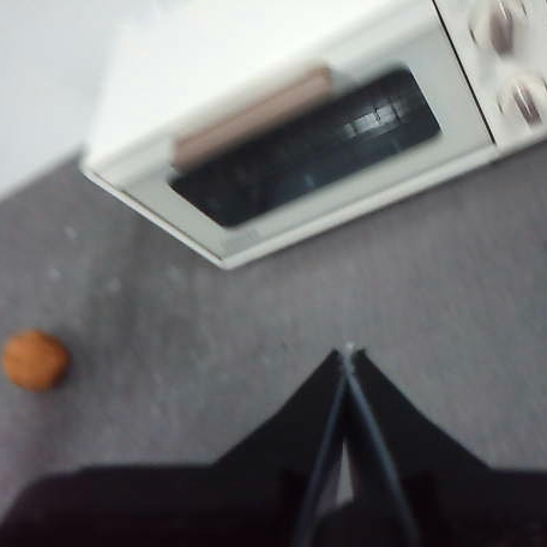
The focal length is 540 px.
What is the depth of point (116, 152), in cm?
41.6
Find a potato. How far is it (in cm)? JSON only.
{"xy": [35, 360], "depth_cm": 60.3}
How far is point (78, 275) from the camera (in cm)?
72.3
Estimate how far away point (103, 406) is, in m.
0.580
